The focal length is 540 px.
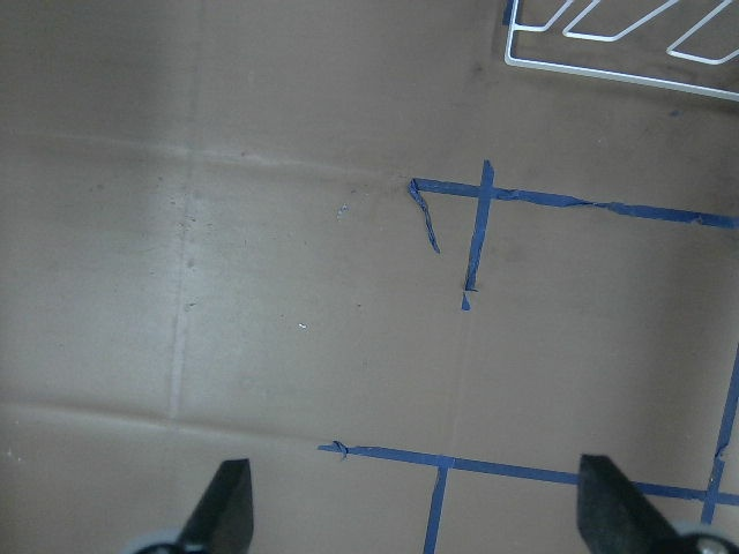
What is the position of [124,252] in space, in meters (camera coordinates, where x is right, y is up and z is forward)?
(-0.217, 0.022, 0.470)

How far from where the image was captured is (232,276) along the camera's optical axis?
0.47 m

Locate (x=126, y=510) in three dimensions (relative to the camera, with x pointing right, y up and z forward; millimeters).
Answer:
(-229, -218, 498)

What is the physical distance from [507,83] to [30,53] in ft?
1.32

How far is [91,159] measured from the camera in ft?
1.51

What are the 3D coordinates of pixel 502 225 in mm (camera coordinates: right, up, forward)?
(111, 44, 456)

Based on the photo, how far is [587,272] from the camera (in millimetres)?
458

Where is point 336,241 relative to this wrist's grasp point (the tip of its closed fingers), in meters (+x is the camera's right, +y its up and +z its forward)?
(-0.042, 0.088, 0.302)

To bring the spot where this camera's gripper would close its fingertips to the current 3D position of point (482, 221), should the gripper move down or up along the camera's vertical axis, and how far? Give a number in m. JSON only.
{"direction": "up", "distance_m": 0.105}

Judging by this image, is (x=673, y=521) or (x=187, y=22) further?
(x=673, y=521)

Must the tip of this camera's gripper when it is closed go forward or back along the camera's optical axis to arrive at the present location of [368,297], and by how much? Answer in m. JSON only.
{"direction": "forward", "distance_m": 0.307}

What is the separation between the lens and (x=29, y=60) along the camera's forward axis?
0.45 metres

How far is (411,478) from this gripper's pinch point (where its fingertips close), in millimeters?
348

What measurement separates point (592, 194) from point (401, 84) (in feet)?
0.61

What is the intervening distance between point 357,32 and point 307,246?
181 mm

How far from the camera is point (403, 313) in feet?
1.53

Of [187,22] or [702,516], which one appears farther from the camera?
[702,516]

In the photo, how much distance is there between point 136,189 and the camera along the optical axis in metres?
0.46

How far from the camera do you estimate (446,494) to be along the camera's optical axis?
485 mm

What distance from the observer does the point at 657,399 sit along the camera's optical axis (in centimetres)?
46.8

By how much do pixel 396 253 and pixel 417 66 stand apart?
156 millimetres

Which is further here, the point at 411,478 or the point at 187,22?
the point at 411,478

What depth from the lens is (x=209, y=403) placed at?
1.585 feet

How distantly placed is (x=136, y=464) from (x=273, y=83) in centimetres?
36.3

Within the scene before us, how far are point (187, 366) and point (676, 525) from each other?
0.46 metres
